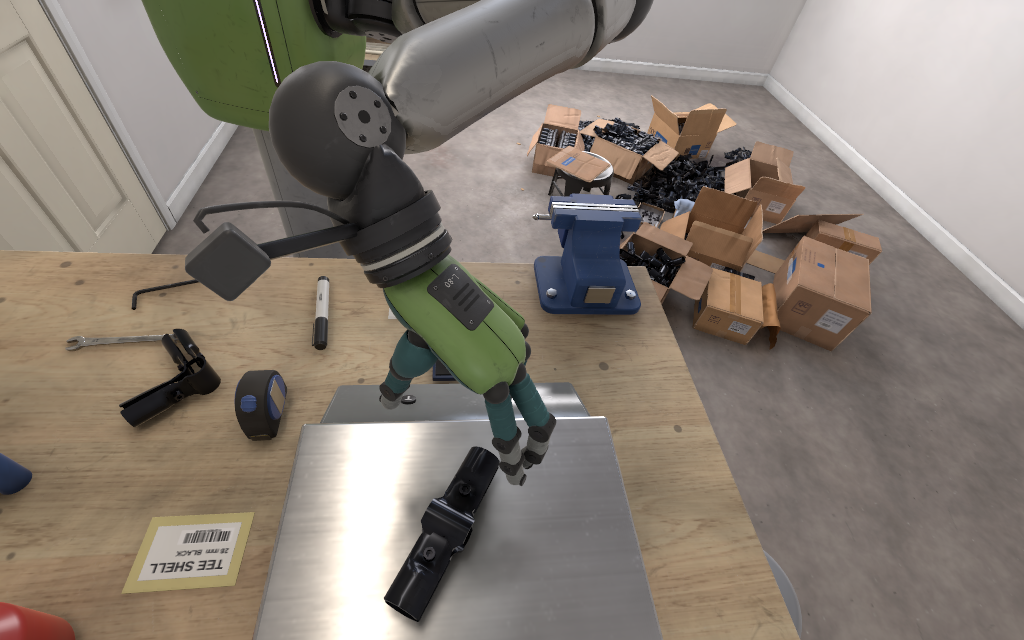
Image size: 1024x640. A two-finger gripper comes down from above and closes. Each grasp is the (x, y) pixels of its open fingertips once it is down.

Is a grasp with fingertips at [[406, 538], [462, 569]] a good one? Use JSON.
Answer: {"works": true}

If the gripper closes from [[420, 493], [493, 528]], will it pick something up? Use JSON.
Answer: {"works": true}

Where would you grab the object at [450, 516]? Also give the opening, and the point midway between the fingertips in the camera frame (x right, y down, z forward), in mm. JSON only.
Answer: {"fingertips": [[417, 512], [479, 544]], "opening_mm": 62, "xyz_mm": [-56, 182, 397]}

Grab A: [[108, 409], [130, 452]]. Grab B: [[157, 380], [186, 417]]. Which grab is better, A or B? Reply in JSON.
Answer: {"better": "B", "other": "slips"}

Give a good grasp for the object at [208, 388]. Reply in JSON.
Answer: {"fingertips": [[154, 380], [197, 410]]}

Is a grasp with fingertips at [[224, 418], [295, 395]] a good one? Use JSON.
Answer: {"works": true}

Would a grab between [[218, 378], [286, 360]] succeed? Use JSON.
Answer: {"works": false, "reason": "misses"}

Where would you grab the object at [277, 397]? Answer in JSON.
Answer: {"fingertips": [[226, 393], [295, 408]]}

